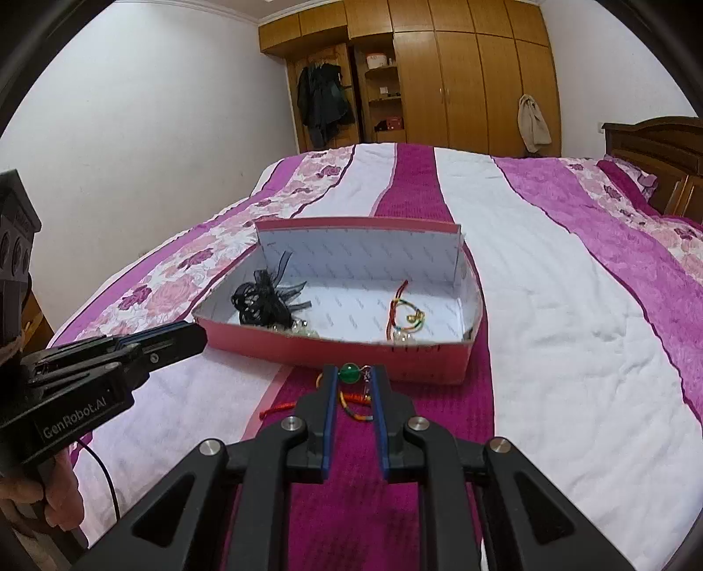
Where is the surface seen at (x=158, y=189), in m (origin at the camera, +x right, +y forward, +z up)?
(-1.267, 1.316, 0.760)

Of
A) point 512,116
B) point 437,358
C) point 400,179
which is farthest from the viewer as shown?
point 512,116

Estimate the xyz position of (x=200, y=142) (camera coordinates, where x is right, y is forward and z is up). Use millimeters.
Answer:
(-1155, 1545, 1243)

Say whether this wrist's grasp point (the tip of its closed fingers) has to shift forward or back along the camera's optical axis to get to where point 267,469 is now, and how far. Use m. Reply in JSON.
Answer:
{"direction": "back", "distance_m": 0.073}

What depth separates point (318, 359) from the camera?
22.0 cm

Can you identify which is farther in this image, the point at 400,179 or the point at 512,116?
the point at 512,116

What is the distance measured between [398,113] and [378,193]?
229.7 cm

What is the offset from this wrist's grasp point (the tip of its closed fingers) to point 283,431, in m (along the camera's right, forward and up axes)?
(-0.021, -0.059, 0.000)

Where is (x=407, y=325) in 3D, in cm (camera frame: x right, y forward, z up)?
(5.7, 26.9, -2.1)

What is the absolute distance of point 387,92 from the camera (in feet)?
7.28

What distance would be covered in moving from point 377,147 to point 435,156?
0.926 feet

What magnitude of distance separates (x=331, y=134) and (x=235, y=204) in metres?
2.20

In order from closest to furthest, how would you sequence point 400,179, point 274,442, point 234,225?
point 274,442 < point 234,225 < point 400,179

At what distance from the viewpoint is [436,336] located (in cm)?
25.3

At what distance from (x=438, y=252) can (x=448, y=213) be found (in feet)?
1.04

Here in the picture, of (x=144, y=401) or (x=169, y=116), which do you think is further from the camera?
(x=169, y=116)

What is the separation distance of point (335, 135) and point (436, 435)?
10.484ft

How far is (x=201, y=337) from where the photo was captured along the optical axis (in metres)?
0.14

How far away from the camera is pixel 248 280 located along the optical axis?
0.34 m

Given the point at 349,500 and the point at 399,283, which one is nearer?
the point at 349,500

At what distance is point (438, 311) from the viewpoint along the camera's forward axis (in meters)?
0.28

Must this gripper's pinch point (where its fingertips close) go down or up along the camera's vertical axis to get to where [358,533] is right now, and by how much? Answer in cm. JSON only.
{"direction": "down", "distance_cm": 10.0}

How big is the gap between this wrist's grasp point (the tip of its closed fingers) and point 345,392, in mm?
88

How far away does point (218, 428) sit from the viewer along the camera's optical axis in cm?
18.8

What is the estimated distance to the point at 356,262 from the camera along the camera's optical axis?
1.138 feet

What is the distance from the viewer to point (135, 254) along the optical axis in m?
1.25

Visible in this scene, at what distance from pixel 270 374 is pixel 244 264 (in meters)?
0.17
